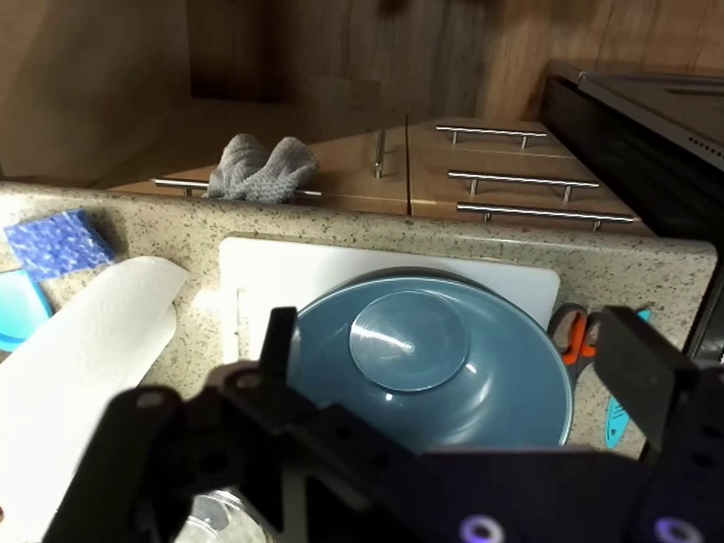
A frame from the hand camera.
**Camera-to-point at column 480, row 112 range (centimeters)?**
133.2 centimetres

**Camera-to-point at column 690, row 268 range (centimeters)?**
58.0 centimetres

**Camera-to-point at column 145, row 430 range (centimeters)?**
9.7 centimetres

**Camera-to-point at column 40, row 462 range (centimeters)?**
40.4 centimetres

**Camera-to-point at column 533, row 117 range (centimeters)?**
132.6 centimetres

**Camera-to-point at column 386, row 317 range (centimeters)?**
61.5 centimetres

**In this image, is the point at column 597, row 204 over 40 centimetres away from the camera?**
yes

